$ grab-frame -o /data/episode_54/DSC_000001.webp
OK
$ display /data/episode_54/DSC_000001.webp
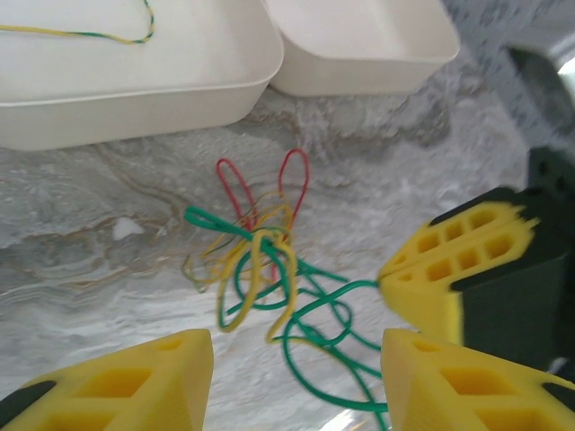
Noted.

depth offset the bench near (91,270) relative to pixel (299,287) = -6.0 centimetres.
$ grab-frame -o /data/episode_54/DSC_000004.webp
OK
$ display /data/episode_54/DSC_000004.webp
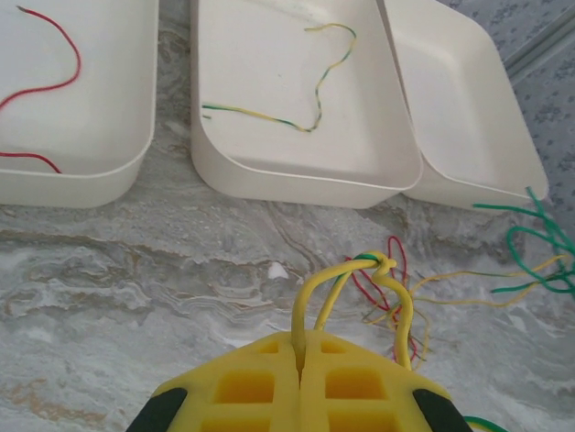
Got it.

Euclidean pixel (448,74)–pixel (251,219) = 52.6 centimetres.
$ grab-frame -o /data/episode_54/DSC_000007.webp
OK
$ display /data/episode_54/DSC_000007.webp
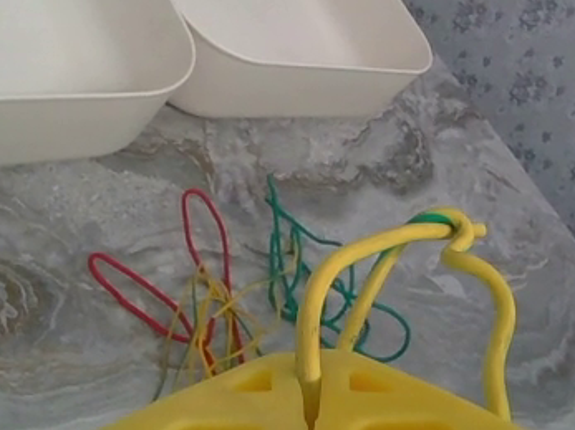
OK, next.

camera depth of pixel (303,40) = 59.8 centimetres.
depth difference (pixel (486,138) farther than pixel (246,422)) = 61.1 centimetres.
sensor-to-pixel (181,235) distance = 40.6 centimetres.
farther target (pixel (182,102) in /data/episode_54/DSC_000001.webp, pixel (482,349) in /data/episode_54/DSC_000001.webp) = Pixel (182,102) in /data/episode_54/DSC_000001.webp.
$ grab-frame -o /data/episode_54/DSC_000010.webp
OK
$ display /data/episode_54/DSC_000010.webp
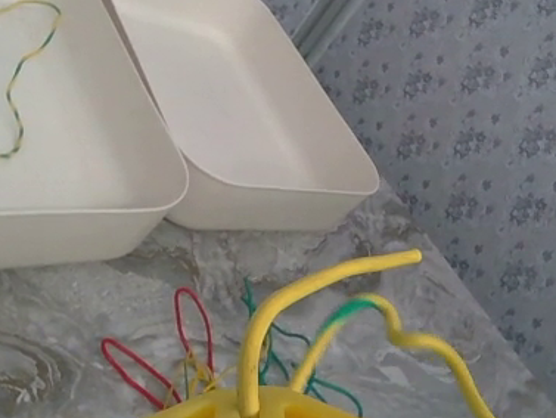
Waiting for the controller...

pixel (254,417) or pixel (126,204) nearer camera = Pixel (254,417).
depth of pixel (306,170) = 67.5 centimetres.
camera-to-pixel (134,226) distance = 39.4 centimetres.
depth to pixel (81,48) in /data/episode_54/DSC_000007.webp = 43.6 centimetres.
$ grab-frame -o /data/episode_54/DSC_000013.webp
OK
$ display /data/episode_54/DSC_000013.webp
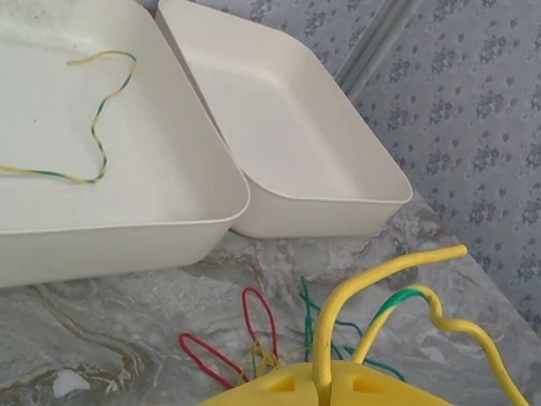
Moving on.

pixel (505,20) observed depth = 72.0 centimetres.
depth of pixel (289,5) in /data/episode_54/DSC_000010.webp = 87.4 centimetres.
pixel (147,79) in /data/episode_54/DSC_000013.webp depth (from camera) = 55.8 centimetres.
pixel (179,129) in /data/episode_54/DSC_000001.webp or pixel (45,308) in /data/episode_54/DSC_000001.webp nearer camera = Pixel (45,308) in /data/episode_54/DSC_000001.webp.
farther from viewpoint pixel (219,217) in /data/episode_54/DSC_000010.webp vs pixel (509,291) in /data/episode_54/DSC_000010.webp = Pixel (509,291) in /data/episode_54/DSC_000010.webp.
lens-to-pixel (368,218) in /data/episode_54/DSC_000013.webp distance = 55.5 centimetres.
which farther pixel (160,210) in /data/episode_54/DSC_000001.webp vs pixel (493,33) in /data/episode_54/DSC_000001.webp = Pixel (493,33) in /data/episode_54/DSC_000001.webp.
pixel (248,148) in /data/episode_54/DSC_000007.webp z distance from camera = 48.0 centimetres.
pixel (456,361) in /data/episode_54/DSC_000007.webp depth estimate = 47.5 centimetres.
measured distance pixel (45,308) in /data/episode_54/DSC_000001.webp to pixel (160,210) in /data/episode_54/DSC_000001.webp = 10.7 centimetres.
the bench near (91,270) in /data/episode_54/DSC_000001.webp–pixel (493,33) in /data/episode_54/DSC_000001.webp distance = 70.6 centimetres.
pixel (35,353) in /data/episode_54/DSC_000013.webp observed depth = 33.1 centimetres.
